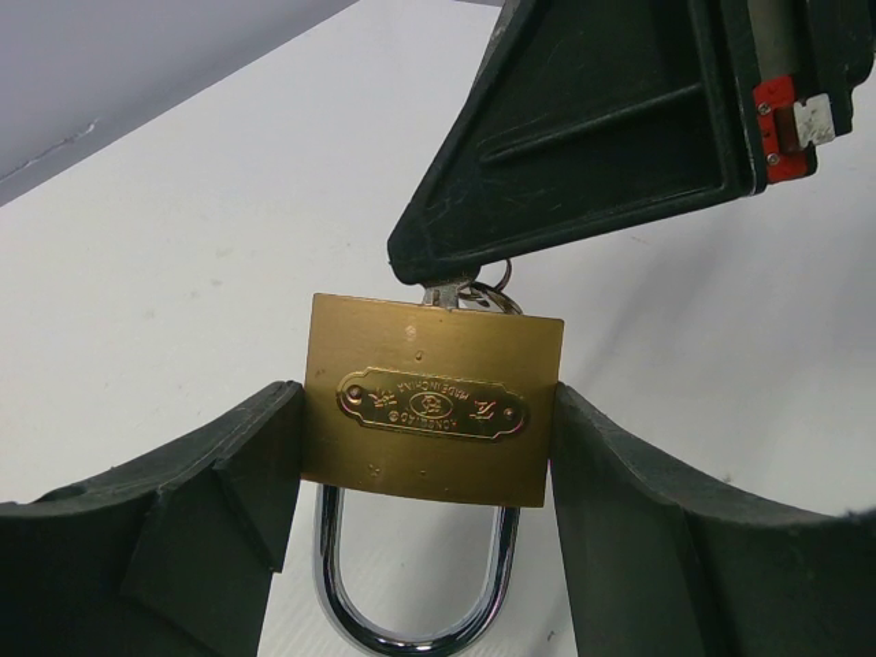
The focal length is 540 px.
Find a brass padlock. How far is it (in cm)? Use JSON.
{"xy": [430, 397], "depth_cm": 13.5}
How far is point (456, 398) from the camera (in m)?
0.135
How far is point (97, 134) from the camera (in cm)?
53.8
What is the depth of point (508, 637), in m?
0.211
